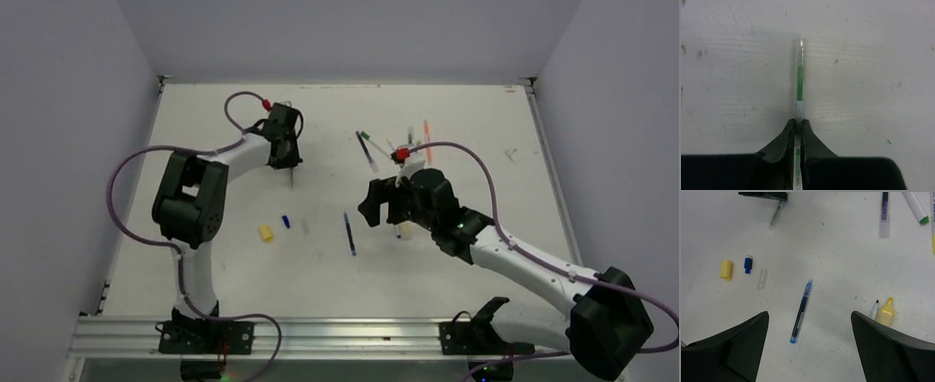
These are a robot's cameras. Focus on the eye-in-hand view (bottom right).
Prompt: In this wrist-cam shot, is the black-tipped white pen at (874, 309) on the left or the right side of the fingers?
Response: Pretty sure it's right.

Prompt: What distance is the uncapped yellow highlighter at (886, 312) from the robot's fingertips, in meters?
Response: Estimated at 0.145 m.

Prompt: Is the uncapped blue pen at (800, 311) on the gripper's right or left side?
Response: Looks like left.

